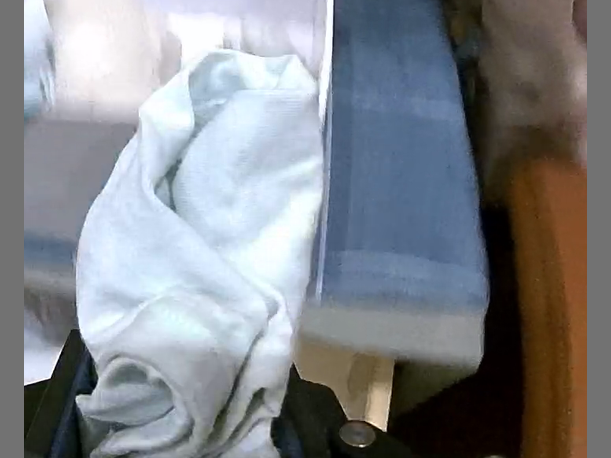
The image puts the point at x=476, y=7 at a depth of 446 mm.
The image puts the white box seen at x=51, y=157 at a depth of 184 mm.
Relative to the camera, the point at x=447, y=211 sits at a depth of 268 mm.
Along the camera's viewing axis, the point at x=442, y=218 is 265 mm out.
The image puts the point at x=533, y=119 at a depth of 382 mm.
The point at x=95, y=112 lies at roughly 162 mm from the camera.
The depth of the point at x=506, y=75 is 362 mm.
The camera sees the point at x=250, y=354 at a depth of 84 mm.
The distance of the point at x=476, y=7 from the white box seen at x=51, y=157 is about 439 mm.
